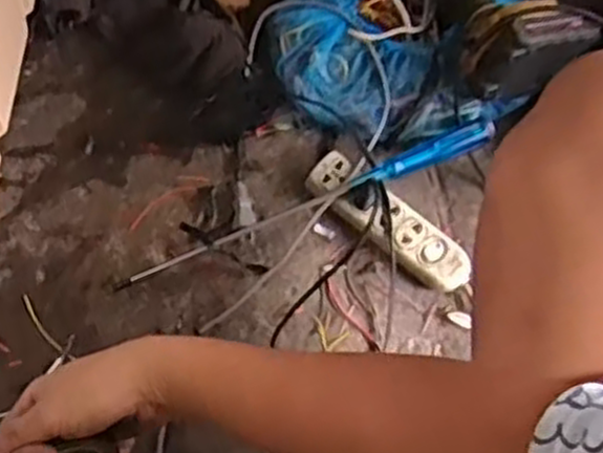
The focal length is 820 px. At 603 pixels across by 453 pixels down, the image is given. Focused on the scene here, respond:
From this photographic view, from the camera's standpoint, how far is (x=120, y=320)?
2.569 ft

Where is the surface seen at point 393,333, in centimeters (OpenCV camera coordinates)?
(8.6, 10.5, 80.4)

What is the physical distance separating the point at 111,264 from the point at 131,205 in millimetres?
67

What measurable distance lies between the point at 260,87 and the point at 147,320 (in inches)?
10.91

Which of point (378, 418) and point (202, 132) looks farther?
point (202, 132)

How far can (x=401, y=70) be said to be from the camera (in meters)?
0.858

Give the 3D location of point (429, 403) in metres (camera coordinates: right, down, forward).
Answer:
(0.057, 0.081, 0.377)

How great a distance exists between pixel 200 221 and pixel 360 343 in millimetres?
200

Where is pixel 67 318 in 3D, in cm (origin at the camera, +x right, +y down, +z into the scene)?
(-23.0, 8.9, 77.5)

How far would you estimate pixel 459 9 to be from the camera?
2.897 ft

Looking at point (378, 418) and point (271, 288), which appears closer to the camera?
point (378, 418)

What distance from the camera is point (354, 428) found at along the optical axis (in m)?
0.389

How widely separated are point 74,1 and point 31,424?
560 mm

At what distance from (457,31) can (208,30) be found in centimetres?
24.4

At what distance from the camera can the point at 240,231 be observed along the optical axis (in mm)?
820

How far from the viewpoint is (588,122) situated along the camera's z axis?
1.803 ft

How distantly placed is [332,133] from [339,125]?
16 mm

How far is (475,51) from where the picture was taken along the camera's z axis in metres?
0.826

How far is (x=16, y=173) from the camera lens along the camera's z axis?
826 mm

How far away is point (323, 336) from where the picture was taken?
0.800 meters
